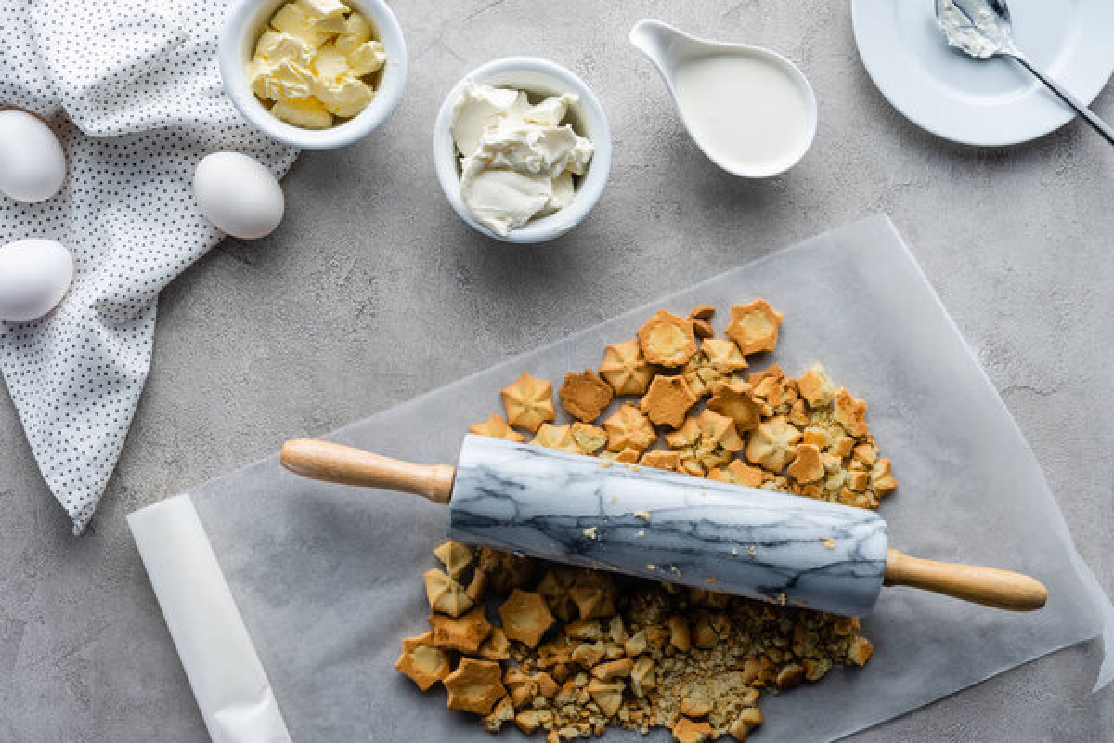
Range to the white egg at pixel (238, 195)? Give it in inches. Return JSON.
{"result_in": 35.3}
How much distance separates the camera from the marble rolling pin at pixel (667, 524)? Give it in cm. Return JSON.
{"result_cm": 85.1}
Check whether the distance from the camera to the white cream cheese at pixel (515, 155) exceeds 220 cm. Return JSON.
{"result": false}
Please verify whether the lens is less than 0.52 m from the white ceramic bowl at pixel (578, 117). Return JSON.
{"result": false}
